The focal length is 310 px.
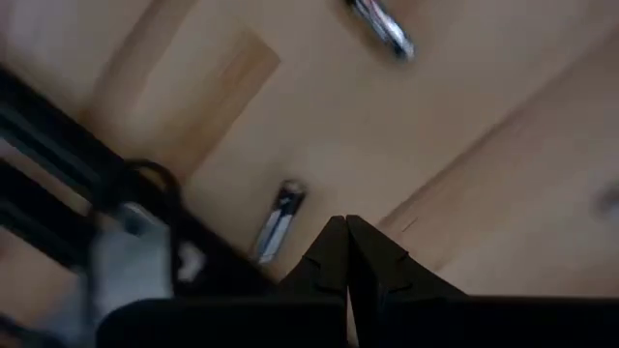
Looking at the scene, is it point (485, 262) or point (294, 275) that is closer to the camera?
point (294, 275)

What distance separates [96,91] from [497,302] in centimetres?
19.3

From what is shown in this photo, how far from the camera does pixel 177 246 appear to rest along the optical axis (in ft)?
0.54

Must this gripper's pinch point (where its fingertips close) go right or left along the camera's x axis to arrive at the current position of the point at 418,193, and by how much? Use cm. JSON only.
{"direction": "right", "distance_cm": 4.5}

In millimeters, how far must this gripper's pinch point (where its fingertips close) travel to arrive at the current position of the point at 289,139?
65

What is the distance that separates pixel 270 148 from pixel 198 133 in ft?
0.13

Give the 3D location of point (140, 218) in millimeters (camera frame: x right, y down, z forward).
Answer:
(-88, 22, 160)

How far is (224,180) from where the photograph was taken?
172 millimetres

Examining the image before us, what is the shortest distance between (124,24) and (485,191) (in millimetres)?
193

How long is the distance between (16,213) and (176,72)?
0.400 feet

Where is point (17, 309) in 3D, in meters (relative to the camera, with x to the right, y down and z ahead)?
(-0.220, 0.100, 0.233)

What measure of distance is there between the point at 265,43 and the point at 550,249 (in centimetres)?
18.0

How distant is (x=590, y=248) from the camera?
0.528 feet

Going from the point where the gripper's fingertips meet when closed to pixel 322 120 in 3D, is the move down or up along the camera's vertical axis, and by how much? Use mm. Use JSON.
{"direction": "up", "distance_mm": 47}

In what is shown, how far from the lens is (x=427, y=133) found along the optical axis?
14.9cm

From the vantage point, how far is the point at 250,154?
0.538 ft

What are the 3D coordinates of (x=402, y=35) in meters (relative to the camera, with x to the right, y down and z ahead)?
(0.037, -0.058, 0.128)

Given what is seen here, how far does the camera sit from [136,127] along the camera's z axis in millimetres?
166

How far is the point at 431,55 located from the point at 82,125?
0.600ft

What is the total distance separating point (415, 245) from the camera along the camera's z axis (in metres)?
0.17

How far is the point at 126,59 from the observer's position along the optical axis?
0.502 feet

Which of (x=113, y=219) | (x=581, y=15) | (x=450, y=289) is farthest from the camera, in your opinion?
(x=113, y=219)

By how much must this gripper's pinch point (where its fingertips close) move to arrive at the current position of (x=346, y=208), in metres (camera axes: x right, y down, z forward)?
(0.009, -0.002, 0.060)

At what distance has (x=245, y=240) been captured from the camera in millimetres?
185

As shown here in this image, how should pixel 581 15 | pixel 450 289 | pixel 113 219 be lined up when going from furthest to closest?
pixel 113 219 > pixel 581 15 > pixel 450 289

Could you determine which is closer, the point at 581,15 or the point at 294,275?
the point at 294,275
